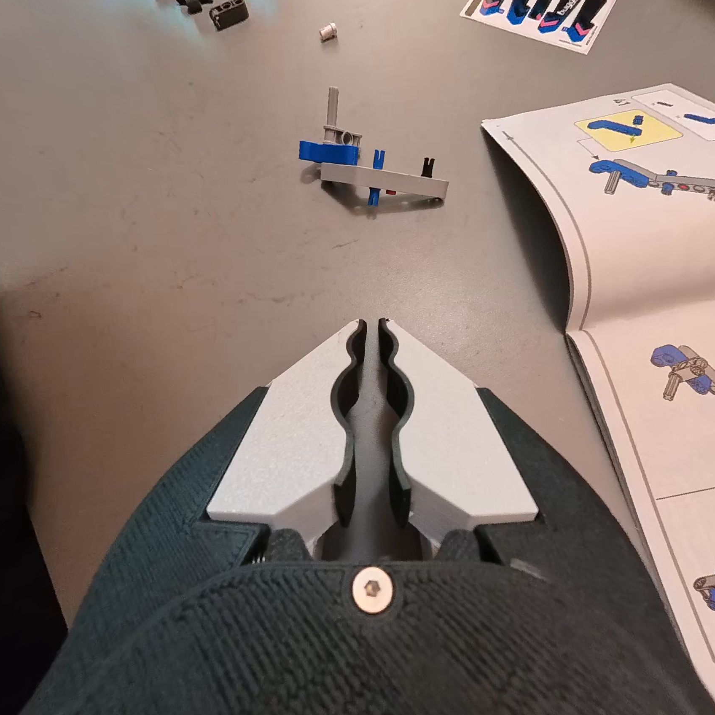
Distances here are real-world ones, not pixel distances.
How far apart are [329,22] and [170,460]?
26.8 centimetres

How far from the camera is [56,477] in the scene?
0.500 feet

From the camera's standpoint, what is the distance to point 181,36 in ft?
0.721

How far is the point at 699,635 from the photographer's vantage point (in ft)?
0.367

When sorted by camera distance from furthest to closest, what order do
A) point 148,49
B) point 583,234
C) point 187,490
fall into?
point 148,49
point 583,234
point 187,490

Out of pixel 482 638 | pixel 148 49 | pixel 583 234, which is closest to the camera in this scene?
pixel 482 638

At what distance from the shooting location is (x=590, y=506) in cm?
6.3

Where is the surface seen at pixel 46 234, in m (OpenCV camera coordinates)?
(-0.164, -0.065, 0.188)

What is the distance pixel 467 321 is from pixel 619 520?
96 millimetres

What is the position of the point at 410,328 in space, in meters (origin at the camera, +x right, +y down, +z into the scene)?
(0.025, -0.013, 0.154)

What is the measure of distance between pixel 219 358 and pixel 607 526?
15.0 centimetres

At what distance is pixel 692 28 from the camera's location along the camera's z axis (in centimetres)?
18.1

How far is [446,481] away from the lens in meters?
0.069

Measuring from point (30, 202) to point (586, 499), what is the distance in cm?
28.2

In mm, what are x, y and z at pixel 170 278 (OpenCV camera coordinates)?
(-93, -39, 173)

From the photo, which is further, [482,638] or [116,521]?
[116,521]

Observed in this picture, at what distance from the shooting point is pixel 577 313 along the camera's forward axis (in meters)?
0.137

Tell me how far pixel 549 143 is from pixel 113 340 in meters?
0.227

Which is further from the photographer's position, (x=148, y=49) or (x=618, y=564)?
(x=148, y=49)

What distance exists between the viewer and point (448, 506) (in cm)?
6.5

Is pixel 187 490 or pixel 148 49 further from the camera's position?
pixel 148 49

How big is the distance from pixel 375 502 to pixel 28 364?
174 mm

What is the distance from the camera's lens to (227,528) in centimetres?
6.3
